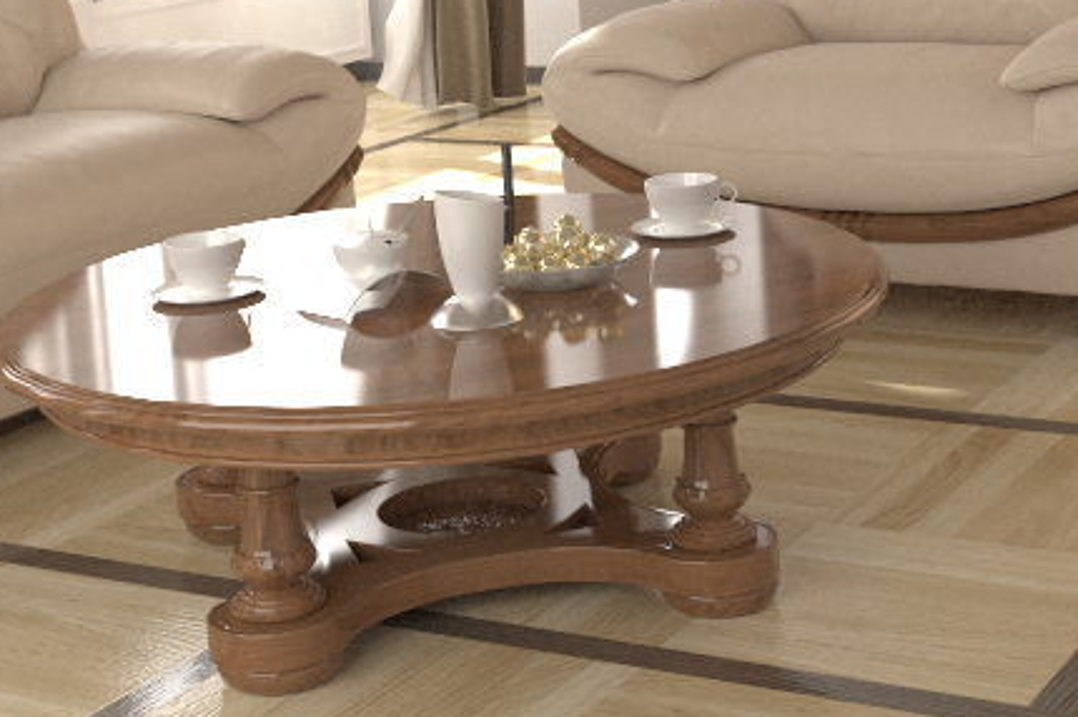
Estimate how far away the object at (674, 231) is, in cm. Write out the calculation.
Endpoints: (631, 228), (733, 231)
True size ≈ 14.6 cm
Size in the image = sqrt((733 - 631)^2 + (231 - 228)^2) = 102 px
Focal length ≈ 2220 px
Distance = focal length * true size / size in the image = 2220 * 14.6 / 102 = 317.8 cm
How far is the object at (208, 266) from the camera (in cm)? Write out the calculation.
Endpoints: (160, 246), (245, 246)
True size ≈ 11.1 cm
Size in the image = 245 - 160 = 85 px
Distance = focal length * true size / size in the image = 2220 * 11.1 / 85 = 289.9 cm
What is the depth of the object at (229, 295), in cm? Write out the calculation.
Endpoints: (153, 303), (264, 285)
True size ≈ 14.8 cm
Size in the image = sqrt((264 - 153)^2 + (303 - 285)^2) = 112 px
Distance = focal length * true size / size in the image = 2220 * 14.8 / 112 = 293.4 cm
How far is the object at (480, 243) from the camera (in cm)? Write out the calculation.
Endpoints: (468, 189), (476, 330)
True size ≈ 17.4 cm
Size in the image = sqrt((476 - 468)^2 + (330 - 189)^2) = 141 px
Distance = focal length * true size / size in the image = 2220 * 17.4 / 141 = 274.0 cm
